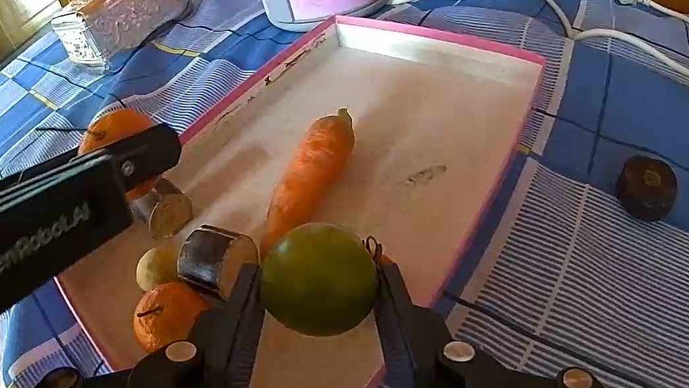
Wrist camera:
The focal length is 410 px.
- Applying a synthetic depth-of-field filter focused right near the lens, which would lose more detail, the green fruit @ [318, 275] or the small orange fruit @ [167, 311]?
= the small orange fruit
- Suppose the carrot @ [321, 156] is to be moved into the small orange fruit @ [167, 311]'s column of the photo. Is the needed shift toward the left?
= yes
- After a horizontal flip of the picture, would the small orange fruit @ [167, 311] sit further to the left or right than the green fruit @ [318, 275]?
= right
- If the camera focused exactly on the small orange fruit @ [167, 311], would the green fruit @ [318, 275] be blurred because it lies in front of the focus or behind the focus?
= in front of the focus
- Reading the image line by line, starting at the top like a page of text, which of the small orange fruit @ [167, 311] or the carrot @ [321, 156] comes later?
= the small orange fruit
